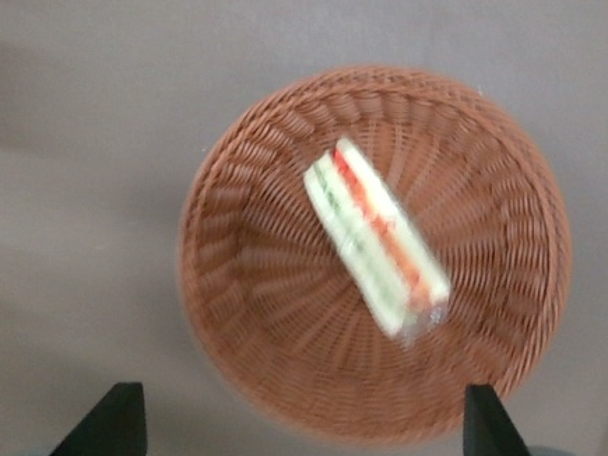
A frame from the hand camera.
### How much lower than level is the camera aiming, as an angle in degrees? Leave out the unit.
78

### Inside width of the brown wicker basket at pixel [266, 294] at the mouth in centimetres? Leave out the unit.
27

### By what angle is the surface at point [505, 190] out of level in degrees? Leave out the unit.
61

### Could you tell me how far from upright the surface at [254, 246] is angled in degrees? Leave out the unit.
88

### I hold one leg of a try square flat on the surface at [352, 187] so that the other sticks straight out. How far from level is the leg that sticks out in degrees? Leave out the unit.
44

